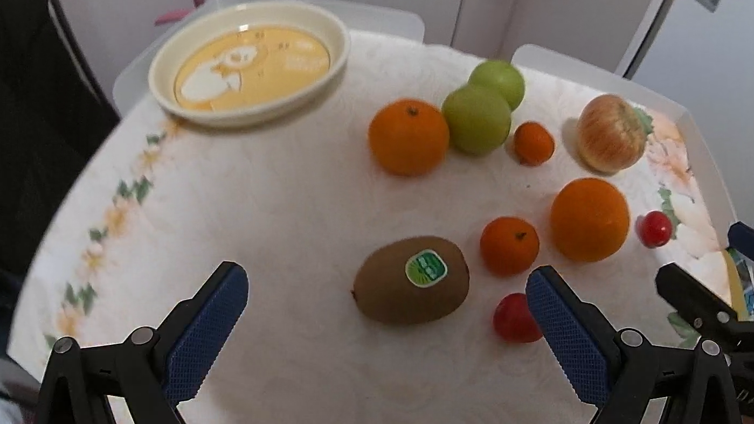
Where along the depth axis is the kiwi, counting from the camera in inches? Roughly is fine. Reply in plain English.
Relative to the camera, the kiwi sits at a depth of 6 inches.
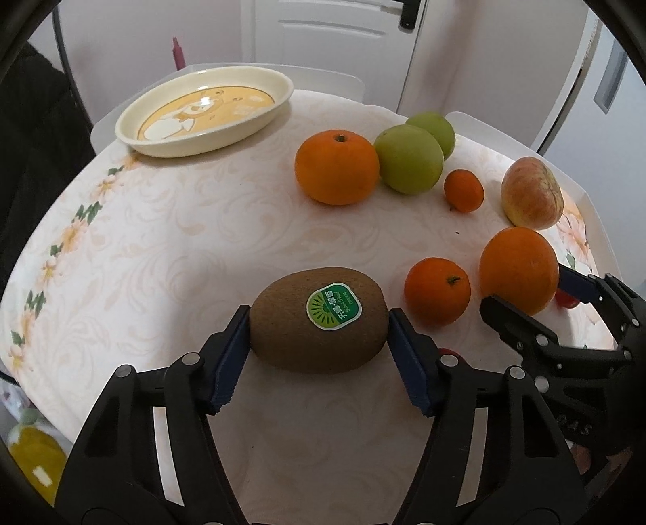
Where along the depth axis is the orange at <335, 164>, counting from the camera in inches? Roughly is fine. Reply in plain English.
Relative to the camera, the orange at <335, 164> sits at a depth of 6 inches.
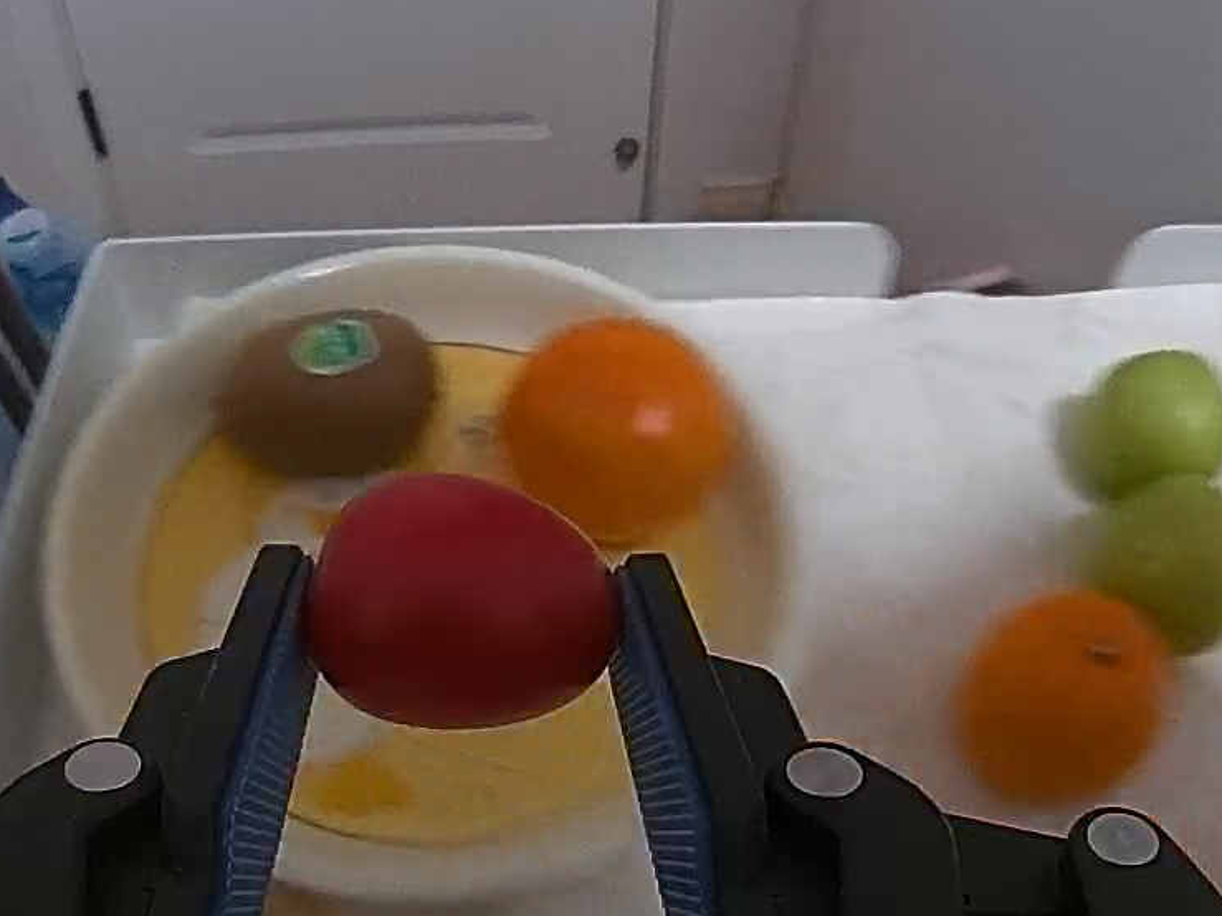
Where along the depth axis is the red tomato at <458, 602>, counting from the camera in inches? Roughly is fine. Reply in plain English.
Relative to the camera, the red tomato at <458, 602> sits at a depth of 4 inches.
